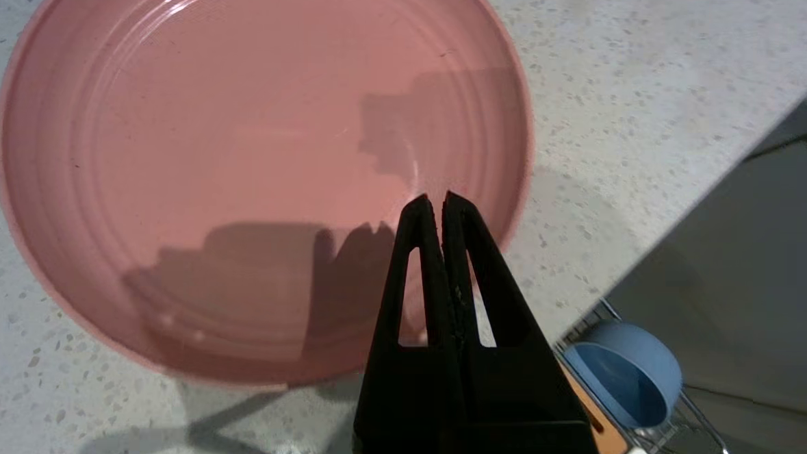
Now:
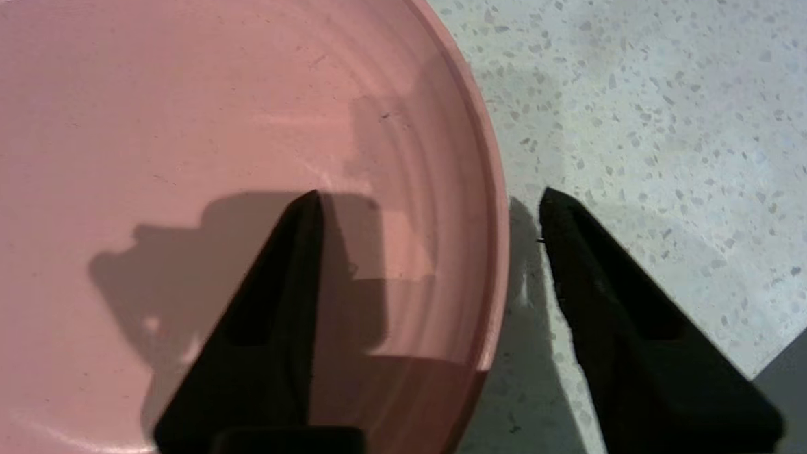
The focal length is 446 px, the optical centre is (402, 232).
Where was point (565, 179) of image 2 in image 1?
[562, 87]
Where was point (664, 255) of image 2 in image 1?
[630, 130]
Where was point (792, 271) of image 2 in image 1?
[715, 136]
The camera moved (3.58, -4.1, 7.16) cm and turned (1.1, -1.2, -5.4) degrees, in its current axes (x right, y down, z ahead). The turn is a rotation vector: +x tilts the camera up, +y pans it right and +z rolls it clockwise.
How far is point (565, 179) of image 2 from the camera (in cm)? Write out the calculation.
Same point in image 1: (562, 87)
Lens distortion: small
With the camera's turn undone = (562, 87) rotated by (-1.1, 1.2, 5.4) degrees = (584, 111)
Parallax in y = 111 - 179 = -68 px
Pixels from centre = 111 - 232 = -121 px
Depth = (focal length * move down - pixels from centre * move ahead) / parallax = (446 * (-4.1) - (-121) * 7.16) / (-68) = (-1828.6 - (-866.36)) / (-68) = -962.24 / (-68) = 14.2 cm
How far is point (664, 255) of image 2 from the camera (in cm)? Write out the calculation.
Same point in image 1: (630, 130)
Lens distortion: small
With the camera's turn undone = (630, 130) rotated by (-1.1, 1.2, 5.4) degrees = (649, 160)
Parallax in y = 160 - 255 = -95 px
Pixels from centre = 160 - 232 = -72 px
Depth = (focal length * move down - pixels from centre * move ahead) / parallax = (446 * (-4.1) - (-72) * 7.16) / (-95) = (-1828.6 - (-515.52)) / (-95) = -1313.08 / (-95) = 13.8 cm
